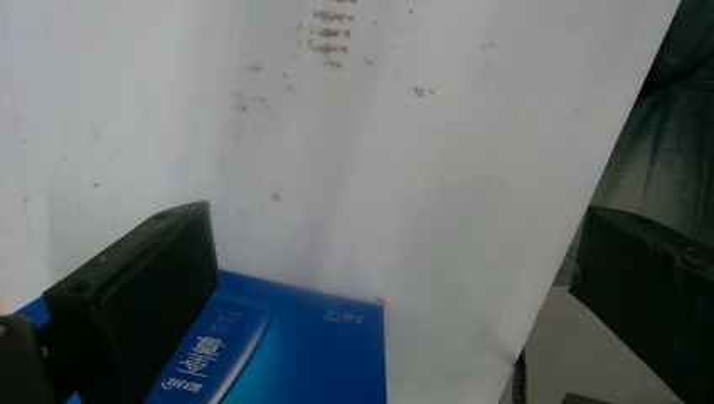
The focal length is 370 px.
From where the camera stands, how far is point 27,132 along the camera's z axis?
0.977 ft

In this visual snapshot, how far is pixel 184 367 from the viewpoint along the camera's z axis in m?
0.223

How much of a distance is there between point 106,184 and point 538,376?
1.337 metres

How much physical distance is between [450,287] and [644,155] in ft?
0.954

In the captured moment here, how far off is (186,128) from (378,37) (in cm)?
16.7

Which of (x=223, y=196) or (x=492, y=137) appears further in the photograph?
(x=223, y=196)

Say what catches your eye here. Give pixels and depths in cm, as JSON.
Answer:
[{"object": "blue box", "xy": [295, 354], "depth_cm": 25.7}]

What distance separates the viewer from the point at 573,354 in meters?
1.165

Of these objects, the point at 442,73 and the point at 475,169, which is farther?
the point at 475,169

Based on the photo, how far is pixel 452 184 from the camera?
0.992 feet

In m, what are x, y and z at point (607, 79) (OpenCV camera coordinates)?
(0.189, -0.093, 0.274)

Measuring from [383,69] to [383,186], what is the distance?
9.1cm

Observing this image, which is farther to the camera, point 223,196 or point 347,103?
point 223,196

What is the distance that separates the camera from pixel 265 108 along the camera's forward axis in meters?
0.287

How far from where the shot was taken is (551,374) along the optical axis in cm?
119.4

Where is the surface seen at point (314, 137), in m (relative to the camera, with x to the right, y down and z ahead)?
(-0.035, -0.052, 0.293)

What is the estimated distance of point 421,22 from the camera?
265 millimetres

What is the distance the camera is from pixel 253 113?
288mm
